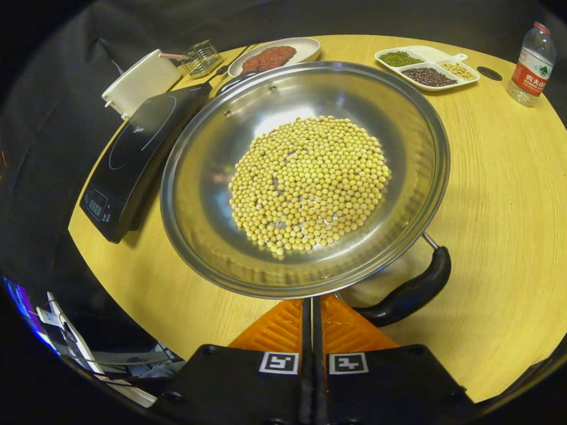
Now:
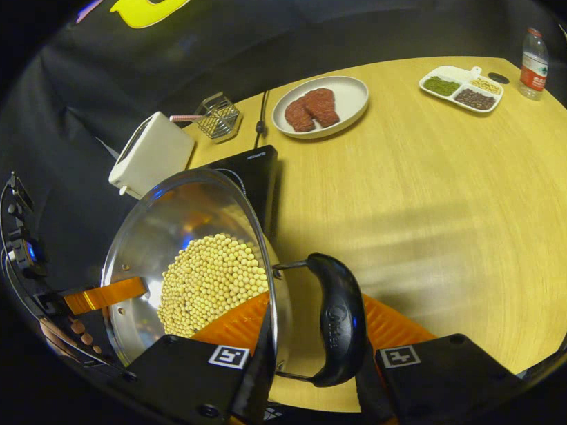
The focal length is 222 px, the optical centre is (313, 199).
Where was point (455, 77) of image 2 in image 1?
[426, 56]
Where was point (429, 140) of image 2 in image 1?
hidden
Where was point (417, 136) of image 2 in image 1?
hidden
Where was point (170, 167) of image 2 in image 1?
[151, 91]
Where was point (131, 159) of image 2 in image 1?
[119, 83]
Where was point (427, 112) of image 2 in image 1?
hidden
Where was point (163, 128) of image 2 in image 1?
[154, 63]
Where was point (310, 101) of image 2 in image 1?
[266, 54]
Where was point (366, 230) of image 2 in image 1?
hidden
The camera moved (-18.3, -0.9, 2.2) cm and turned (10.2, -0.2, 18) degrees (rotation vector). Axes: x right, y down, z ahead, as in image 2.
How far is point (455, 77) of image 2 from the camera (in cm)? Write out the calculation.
In image 1: (426, 56)
Lens distortion: too large to triangulate
Depth ≈ 32.4 cm
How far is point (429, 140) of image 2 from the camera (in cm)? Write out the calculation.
In image 1: hidden, so can't triangulate
Depth ≈ 29.5 cm
